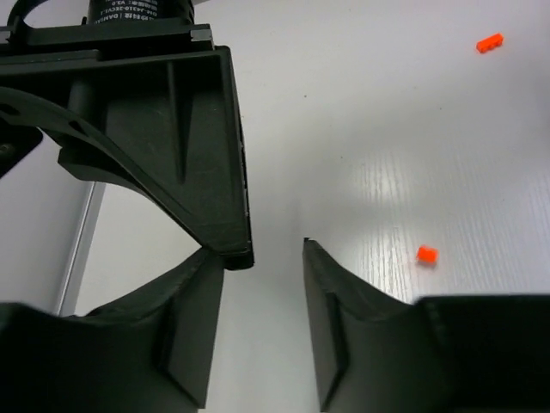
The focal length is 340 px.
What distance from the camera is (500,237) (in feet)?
0.979

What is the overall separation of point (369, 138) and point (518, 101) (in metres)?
0.150

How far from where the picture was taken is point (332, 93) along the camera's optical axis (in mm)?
423

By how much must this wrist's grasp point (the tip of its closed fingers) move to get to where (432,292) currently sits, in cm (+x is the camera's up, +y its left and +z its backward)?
(-5.8, -14.5, -15.1)

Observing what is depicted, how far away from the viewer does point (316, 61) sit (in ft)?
1.481

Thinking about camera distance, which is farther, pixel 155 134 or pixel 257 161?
pixel 257 161

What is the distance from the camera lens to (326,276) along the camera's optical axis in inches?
3.91

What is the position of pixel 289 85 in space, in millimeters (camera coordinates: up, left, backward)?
(163, -15, -452)

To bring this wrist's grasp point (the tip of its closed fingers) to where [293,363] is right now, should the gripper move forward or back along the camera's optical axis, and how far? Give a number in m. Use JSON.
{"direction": "forward", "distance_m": 0.167}

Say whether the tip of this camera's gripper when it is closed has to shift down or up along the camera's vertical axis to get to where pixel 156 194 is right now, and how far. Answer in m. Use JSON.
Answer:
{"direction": "up", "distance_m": 0.023}

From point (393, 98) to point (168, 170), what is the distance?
0.333 m

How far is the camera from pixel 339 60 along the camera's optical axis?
0.439m

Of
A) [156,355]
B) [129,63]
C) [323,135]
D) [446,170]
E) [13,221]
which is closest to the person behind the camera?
[156,355]

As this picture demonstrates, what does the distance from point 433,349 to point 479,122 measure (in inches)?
14.86

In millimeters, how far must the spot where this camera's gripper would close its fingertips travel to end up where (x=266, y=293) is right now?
215

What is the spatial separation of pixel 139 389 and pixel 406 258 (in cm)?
29.5

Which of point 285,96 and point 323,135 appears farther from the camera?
point 285,96

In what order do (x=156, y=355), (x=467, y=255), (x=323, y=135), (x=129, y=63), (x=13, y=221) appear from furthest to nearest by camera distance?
1. (x=13, y=221)
2. (x=323, y=135)
3. (x=467, y=255)
4. (x=129, y=63)
5. (x=156, y=355)

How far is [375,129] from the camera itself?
0.383 meters

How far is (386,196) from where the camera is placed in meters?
0.348

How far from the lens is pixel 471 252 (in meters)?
0.302

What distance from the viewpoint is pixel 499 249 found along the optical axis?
29.5 cm

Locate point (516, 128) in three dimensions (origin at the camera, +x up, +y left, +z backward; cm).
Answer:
(7.7, -23.5, -33.0)

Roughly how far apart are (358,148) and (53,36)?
0.999 ft

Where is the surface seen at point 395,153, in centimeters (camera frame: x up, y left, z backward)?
(5.8, -12.7, -36.3)

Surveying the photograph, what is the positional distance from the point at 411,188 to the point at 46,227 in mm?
496

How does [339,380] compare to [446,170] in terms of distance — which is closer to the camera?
[339,380]
